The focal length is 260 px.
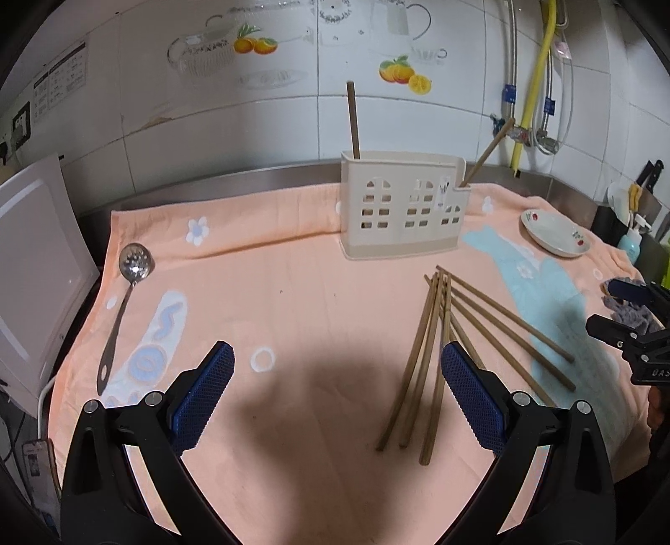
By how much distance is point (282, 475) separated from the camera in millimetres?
144

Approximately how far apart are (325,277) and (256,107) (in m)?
0.276

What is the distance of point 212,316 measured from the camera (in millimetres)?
274

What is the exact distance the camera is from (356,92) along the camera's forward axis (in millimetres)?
335

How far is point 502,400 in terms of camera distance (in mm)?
63

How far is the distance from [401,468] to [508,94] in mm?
610

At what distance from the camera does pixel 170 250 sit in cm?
35.3

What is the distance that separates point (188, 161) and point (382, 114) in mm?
323

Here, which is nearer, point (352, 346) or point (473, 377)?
point (473, 377)

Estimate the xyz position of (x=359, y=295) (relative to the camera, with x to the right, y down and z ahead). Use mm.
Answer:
(26, 29, 306)

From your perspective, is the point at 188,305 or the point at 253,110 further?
the point at 253,110

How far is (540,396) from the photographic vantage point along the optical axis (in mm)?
176

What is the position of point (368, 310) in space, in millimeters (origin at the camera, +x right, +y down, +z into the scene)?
(35, 45, 286)

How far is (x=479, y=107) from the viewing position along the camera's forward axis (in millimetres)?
379

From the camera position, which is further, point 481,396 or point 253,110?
point 253,110

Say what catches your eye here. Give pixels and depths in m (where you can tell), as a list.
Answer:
- white appliance (34,268)
- slotted metal spoon (135,263): 0.317 m
- beige utensil holder (400,206): 0.322 m
- white saucer (555,233): 0.434 m

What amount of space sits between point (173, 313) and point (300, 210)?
23.5 centimetres

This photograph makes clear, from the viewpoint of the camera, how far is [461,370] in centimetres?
8.8
